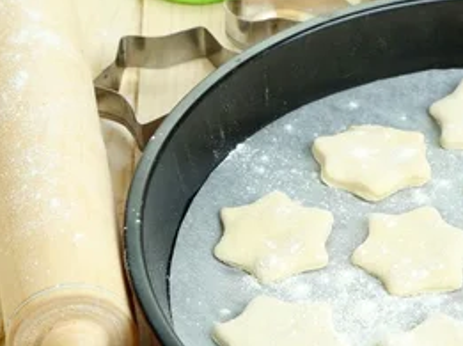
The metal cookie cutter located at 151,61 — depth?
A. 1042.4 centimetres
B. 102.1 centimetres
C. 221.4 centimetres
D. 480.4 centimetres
B
